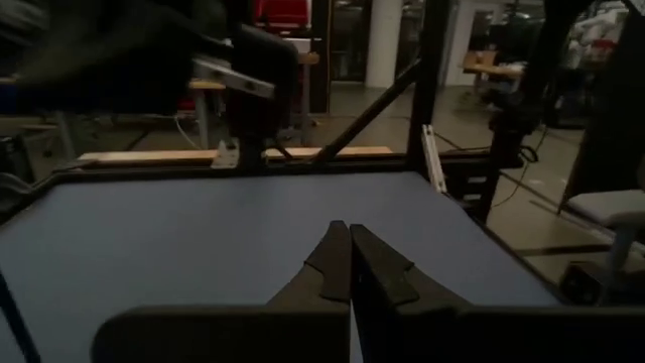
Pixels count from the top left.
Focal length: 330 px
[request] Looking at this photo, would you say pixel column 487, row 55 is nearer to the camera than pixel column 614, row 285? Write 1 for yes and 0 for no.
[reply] 0
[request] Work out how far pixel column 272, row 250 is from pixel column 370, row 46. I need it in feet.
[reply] about 18.0 ft
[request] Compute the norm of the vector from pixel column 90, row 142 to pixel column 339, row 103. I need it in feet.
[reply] about 10.1 ft
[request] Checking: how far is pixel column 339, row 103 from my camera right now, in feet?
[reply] about 15.7 ft
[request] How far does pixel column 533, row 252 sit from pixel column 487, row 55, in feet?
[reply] about 13.5 ft
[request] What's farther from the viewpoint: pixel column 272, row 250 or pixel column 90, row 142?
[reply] pixel column 90, row 142
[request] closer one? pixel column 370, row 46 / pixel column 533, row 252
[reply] pixel column 533, row 252
